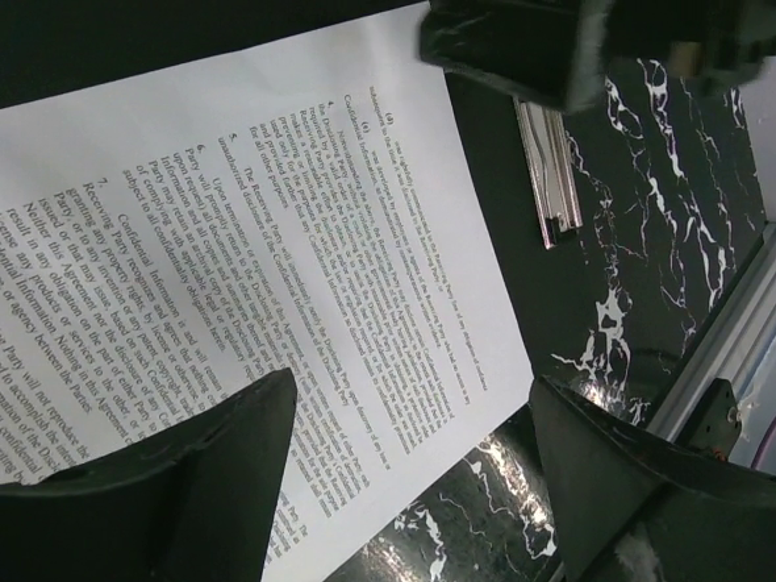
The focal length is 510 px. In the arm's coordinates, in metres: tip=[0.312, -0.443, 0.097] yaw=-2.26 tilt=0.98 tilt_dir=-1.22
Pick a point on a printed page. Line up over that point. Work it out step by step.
Printed page: pixel (232, 217)
Going straight down, the gripper lands at: (299, 355)
Error right in the image: about -0.027 m
Error up in the image: about 0.054 m
Image right, in the arm's axes = (cos(yaw), sin(yaw)) = (cos(-2.26), sin(-2.26)) = (-0.636, -0.772)
Image up, in the arm's axes = (-sin(yaw), cos(yaw)) = (0.772, -0.636)
Move = error right * image right + error up * image up = -0.027 * (-0.636, -0.772) + 0.054 * (0.772, -0.636) = (0.059, -0.013) m
Goal = tip + move = (0.312, -0.443) + (0.059, -0.013) = (0.371, -0.456) m
Length of the move = sqrt(0.059^2 + (-0.013)^2) = 0.060 m
Lined up before moving (within 0.02 m)? 0.060 >= 0.02, so no
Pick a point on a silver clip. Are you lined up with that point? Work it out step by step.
Silver clip: pixel (542, 125)
Going straight down, the gripper lands at: (299, 355)
Error right in the image: about 0.141 m
Error up in the image: about 0.120 m
Image right, in the arm's axes = (cos(yaw), sin(yaw)) = (cos(-2.26), sin(-2.26)) = (-0.636, -0.772)
Image up, in the arm's axes = (-sin(yaw), cos(yaw)) = (0.772, -0.636)
Move = error right * image right + error up * image up = 0.141 * (-0.636, -0.772) + 0.120 * (0.772, -0.636) = (0.003, -0.185) m
Goal = tip + move = (0.312, -0.443) + (0.003, -0.185) = (0.315, -0.628) m
Length of the move = sqrt(0.003^2 + (-0.185)^2) = 0.185 m
Lined up (within 0.02 m)? 0.185 >= 0.02, so no
